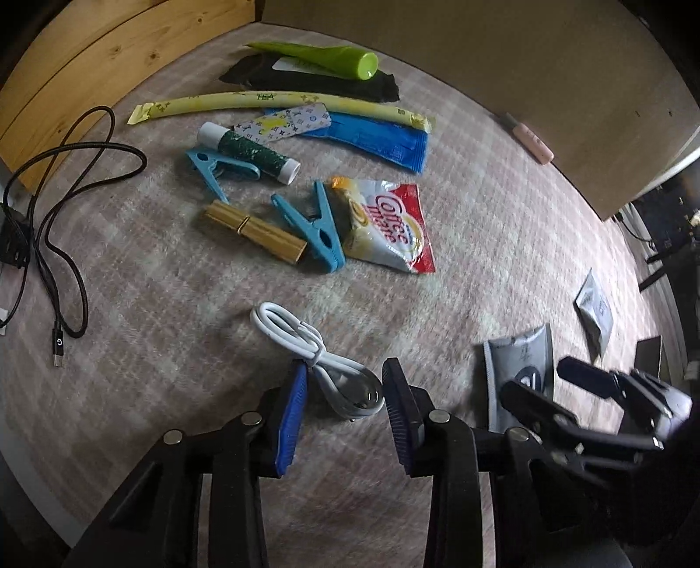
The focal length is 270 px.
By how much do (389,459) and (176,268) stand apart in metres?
0.160

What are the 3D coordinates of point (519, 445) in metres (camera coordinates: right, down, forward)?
(0.055, 0.048, 0.062)

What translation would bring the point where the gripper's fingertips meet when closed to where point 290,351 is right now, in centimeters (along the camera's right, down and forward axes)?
(-2.8, -0.6, 0.2)

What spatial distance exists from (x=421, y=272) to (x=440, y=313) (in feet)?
0.089

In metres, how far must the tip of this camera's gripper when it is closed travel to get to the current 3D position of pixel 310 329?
0.024

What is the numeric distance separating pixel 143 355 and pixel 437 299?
174 mm

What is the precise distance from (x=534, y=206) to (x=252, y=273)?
24.7cm

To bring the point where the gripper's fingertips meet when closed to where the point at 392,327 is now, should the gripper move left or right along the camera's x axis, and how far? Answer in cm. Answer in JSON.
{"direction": "right", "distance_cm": 2.6}

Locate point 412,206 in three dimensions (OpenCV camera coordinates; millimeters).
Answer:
(42, -56, 161)

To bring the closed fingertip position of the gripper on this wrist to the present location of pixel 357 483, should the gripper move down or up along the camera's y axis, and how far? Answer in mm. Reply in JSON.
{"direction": "down", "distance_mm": 69}

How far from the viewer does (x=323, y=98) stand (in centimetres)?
16.5

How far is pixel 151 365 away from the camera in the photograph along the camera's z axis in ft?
0.376

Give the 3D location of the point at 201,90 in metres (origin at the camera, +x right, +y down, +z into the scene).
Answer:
(-0.133, -0.187, 0.168)

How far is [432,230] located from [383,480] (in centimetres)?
15.5

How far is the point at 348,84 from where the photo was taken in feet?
0.603

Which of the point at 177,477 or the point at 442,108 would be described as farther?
the point at 442,108

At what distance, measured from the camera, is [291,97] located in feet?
0.527

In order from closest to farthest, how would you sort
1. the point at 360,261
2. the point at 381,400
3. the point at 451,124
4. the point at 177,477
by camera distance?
the point at 177,477 < the point at 381,400 < the point at 360,261 < the point at 451,124

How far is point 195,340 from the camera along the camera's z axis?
0.406 feet

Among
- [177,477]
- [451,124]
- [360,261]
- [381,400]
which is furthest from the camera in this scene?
[451,124]

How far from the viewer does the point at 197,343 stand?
12.4 centimetres

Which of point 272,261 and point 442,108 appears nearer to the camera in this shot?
point 272,261

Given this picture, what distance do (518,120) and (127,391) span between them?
1.427 feet

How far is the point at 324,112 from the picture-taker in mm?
166

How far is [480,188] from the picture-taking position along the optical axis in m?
0.186

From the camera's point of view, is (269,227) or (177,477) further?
(269,227)

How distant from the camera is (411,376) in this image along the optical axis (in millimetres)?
143
